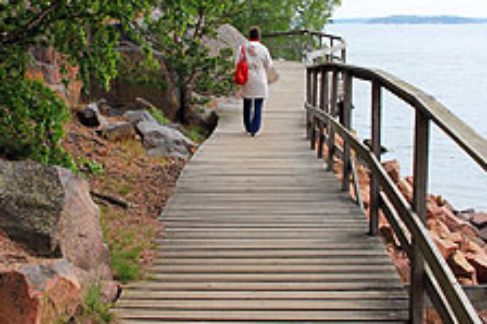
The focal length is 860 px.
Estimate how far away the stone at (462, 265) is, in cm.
855.9
